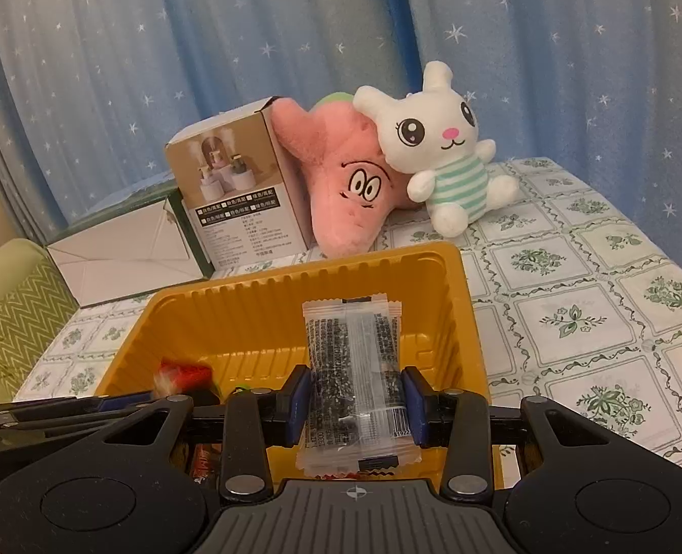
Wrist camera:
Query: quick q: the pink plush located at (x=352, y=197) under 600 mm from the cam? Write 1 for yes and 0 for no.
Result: 1
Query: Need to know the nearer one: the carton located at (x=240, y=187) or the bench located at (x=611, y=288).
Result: bench
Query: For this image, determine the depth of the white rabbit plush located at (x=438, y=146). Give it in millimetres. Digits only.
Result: 365
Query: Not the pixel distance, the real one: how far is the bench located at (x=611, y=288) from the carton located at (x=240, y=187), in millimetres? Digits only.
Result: 404
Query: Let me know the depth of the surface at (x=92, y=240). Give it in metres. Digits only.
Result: 0.461
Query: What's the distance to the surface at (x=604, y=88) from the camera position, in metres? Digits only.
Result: 0.472
